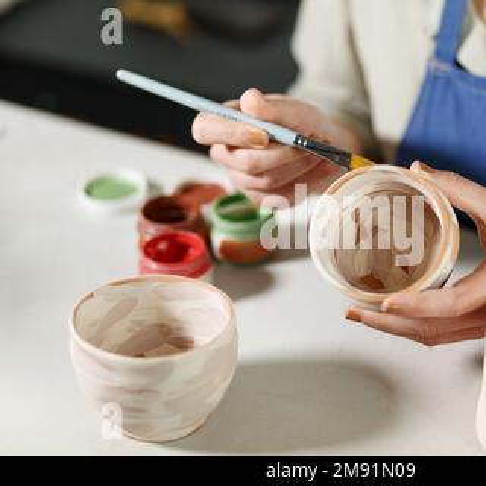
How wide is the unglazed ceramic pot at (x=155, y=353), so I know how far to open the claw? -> 9.6 centimeters.
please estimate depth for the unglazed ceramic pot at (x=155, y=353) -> 92.6 centimeters.
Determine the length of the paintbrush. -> 16.5 centimeters.
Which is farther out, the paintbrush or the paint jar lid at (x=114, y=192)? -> The paint jar lid.
